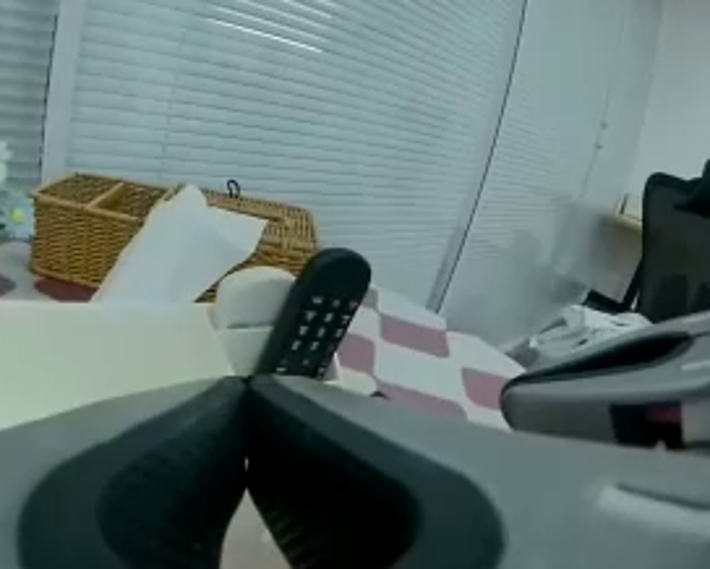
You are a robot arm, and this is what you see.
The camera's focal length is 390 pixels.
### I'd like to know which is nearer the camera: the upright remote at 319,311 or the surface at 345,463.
surface at 345,463

